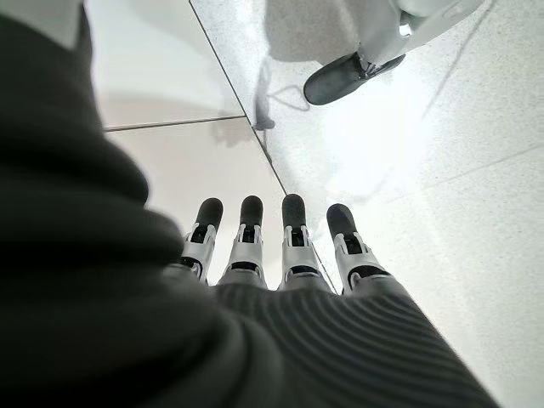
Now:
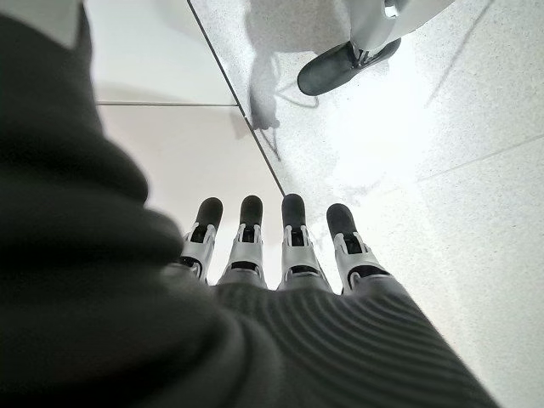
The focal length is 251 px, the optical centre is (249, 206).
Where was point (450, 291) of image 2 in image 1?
[457, 297]
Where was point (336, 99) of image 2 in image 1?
[341, 107]
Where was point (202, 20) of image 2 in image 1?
[208, 31]
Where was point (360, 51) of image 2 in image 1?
[369, 63]
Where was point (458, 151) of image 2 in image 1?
[464, 159]
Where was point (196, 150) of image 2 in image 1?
[210, 165]
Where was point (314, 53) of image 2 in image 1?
[320, 64]
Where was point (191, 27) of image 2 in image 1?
[199, 40]
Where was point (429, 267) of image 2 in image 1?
[436, 273]
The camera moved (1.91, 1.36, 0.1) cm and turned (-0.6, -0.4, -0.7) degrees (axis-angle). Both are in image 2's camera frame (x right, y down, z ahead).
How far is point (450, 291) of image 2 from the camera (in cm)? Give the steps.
Match in image 1: (457, 297)
Lens distortion: small
Corrected for the turn = (457, 297) rotated by (0.6, 0.4, 0.7) degrees = (458, 297)
Shift in x = 458 - 450 = 8 px, too small to triangulate
Depth by eye ~ 55.6 cm
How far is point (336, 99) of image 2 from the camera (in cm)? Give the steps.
Match in image 1: (341, 107)
Lens distortion: small
Corrected for the turn = (341, 107) rotated by (0.6, 0.4, 0.7) degrees = (345, 105)
Shift in x = 345 - 336 = 9 px, too small to triangulate
Depth by eye ~ 50.0 cm
